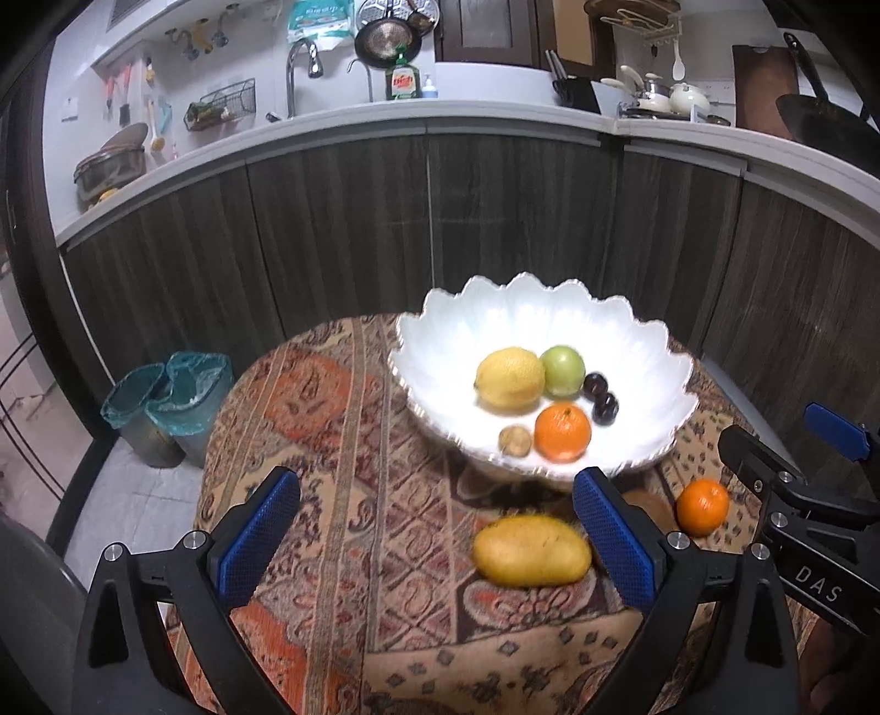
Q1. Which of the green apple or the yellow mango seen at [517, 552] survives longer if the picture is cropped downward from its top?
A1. the yellow mango

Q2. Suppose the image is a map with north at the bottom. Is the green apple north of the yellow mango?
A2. no

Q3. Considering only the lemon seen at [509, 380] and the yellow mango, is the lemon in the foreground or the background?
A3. the background

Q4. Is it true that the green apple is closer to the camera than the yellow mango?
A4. no

